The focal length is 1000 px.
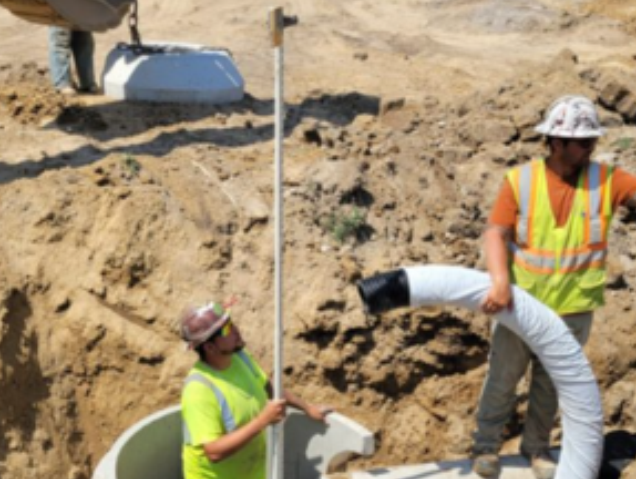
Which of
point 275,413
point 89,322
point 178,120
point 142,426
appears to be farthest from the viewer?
point 178,120

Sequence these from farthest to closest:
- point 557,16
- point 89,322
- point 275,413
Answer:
point 557,16
point 89,322
point 275,413

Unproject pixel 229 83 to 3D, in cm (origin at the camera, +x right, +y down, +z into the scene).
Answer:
(-94, -164, 1053)

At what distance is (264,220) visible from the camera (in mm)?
7498

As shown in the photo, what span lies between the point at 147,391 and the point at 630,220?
3.78 meters

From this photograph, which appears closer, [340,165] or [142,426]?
[142,426]

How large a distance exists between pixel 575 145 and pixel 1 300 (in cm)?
391

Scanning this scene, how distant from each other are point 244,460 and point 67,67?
7.06 metres

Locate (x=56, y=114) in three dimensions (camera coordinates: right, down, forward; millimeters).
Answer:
(-2658, -1277, 9971)

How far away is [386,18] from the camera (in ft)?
54.0

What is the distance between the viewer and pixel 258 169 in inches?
325

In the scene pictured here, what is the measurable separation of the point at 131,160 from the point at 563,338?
4113 millimetres

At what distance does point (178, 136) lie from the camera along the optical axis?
9371 millimetres

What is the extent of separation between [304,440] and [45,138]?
479 centimetres

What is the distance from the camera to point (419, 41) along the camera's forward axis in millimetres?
14912

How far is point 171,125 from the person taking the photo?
9789mm

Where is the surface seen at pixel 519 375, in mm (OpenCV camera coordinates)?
(1099, 753, 5596)

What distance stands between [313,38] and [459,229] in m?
7.76

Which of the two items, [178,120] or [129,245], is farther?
[178,120]

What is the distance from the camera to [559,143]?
16.2 ft

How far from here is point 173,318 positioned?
6.96 metres

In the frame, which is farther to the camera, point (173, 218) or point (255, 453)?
point (173, 218)

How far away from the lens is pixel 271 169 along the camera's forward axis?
8157 mm
